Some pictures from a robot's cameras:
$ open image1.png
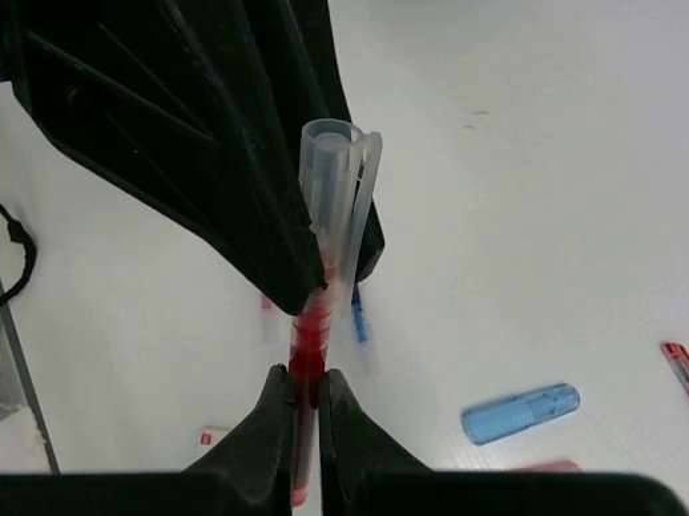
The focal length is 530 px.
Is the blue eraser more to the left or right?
right
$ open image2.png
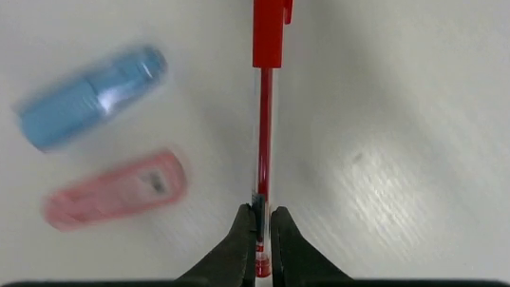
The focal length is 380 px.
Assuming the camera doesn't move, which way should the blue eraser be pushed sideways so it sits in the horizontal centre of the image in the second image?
right
